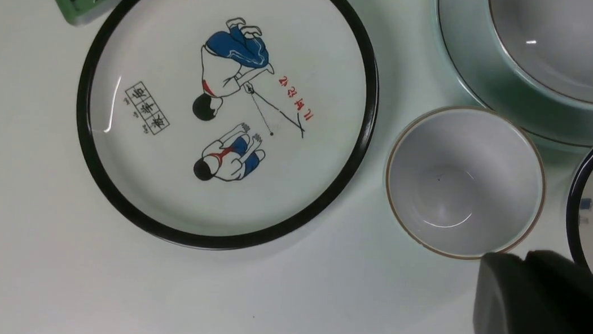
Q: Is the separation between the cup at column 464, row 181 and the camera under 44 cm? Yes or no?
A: Yes
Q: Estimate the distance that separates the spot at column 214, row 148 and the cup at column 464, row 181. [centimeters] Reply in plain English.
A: That's roughly 15.6 cm.
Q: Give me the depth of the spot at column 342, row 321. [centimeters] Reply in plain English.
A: The depth is 30.2 cm.
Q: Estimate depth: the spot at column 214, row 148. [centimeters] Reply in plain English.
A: 32.4 cm or so.
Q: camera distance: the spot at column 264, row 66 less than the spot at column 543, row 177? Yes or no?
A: No
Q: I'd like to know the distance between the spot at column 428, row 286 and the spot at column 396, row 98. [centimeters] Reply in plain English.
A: That's roughly 11.7 cm.
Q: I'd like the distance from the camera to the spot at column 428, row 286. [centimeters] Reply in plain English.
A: That's 29.8 cm.
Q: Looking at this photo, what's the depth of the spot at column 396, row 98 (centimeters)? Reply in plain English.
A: Roughly 32.0 cm from the viewpoint.
